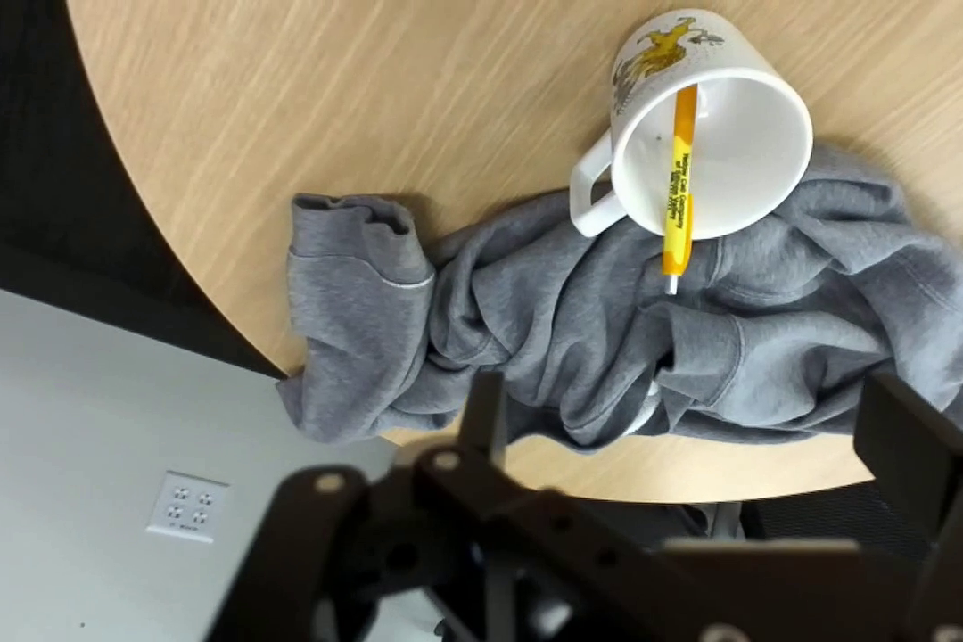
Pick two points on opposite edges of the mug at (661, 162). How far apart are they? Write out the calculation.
Real size ≈ 11.6 cm
Edges: (587, 237), (764, 61)
Size in pixels = √((764 − 587)² + (237 − 61)²) = 250 px
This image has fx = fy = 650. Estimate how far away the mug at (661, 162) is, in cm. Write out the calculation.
Distance from the camera = focal length × real size / size in pixels = 650 × 11.6 / 250 = 30.2 cm
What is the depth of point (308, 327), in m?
0.45
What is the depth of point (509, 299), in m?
0.40
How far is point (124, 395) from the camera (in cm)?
131.7
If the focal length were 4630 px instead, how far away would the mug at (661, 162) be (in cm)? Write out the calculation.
Distance from the camera = focal length × real size / size in pixels = 4630 × 11.6 / 250 = 214.8 cm
